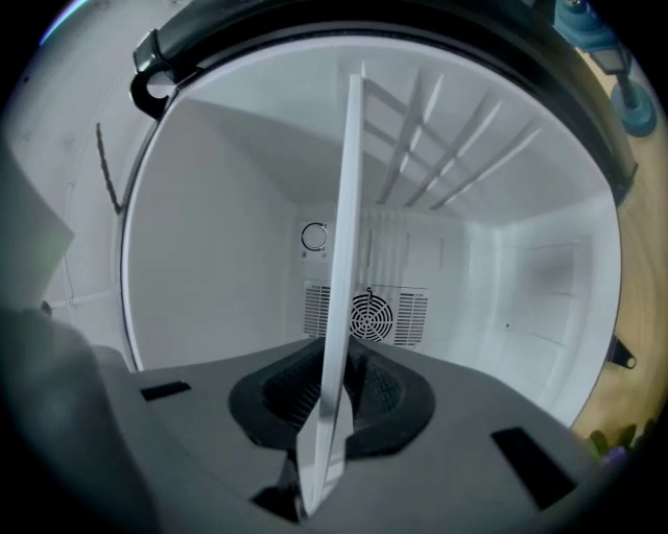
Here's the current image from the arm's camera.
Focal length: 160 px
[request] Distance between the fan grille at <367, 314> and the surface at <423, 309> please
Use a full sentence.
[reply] The distance separating the fan grille at <367, 314> and the surface at <423, 309> is roughly 9.6 cm.
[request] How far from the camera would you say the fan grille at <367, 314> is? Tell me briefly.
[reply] The depth of the fan grille at <367, 314> is 24.5 cm.
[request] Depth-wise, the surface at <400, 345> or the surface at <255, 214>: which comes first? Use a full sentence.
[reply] Of the surface at <400, 345> and the surface at <255, 214>, the shallower in depth is the surface at <255, 214>.
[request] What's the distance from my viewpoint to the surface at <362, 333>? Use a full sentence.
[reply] The estimated depth of the surface at <362, 333> from the camera is 24.5 cm.
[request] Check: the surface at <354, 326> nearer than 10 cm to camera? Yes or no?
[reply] no
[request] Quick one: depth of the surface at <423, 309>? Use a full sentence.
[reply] Seen from the camera, the surface at <423, 309> lies at a depth of 24.0 cm.
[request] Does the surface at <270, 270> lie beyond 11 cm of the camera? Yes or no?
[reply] yes
